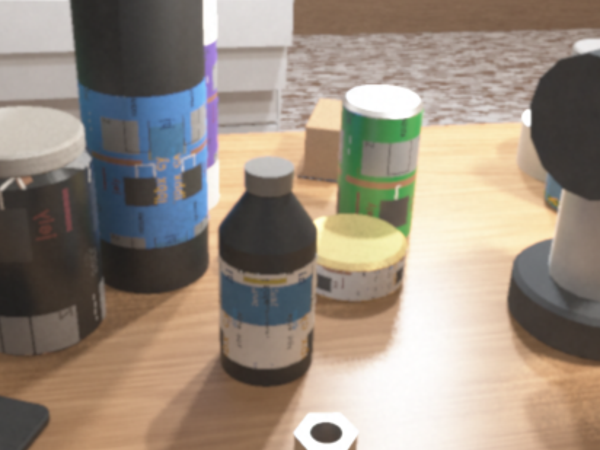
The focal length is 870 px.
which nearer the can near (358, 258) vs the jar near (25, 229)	the jar
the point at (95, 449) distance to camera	0.52 m
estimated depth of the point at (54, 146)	0.53 m
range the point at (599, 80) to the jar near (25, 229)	0.36 m
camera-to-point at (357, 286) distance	0.64 m
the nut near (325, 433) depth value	0.52 m
